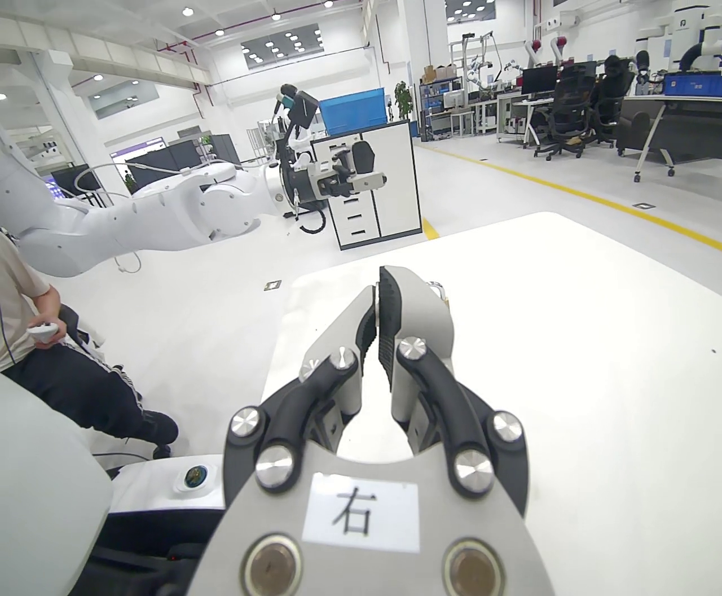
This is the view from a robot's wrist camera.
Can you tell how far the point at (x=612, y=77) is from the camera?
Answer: 2.813 m, roughly.
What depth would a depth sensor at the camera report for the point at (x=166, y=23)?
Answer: 3.809 m from the camera.
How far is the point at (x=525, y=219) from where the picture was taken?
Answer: Its depth is about 0.561 m.
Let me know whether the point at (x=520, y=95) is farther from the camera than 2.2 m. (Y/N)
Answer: Y
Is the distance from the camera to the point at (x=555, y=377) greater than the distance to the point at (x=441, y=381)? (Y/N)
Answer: Y
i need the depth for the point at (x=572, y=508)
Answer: It's roughly 0.179 m from the lens.
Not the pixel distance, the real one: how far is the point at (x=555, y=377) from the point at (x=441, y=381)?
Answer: Just about 0.262 m.
